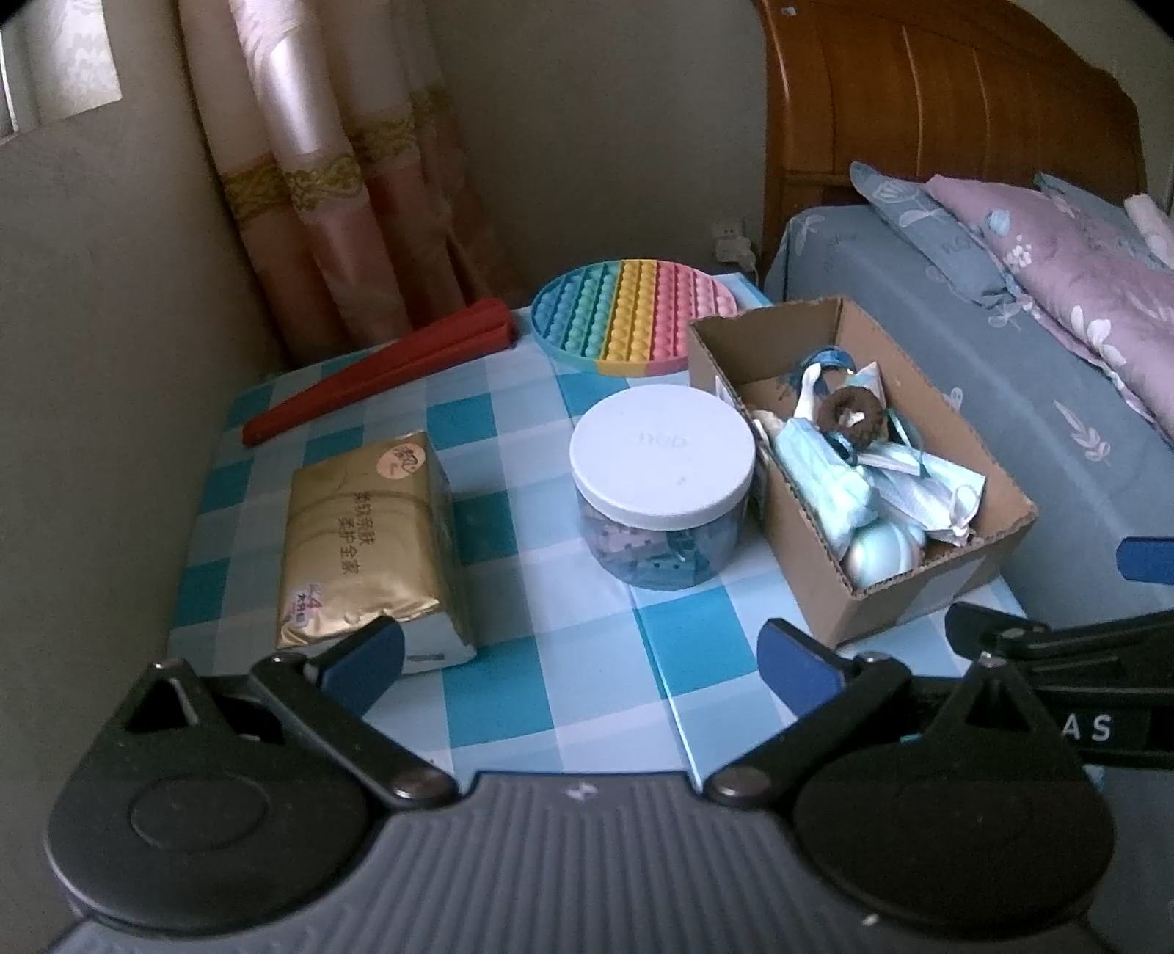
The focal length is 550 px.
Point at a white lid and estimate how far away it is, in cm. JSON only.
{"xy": [658, 455], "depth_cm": 27.2}
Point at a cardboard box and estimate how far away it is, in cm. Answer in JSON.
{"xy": [739, 359], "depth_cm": 38.0}
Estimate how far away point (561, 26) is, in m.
0.762
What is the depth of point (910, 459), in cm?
26.2
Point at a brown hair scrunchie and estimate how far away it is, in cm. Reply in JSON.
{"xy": [841, 405], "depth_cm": 29.9}
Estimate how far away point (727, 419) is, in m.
0.284
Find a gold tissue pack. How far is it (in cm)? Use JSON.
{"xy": [368, 525], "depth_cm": 27.2}
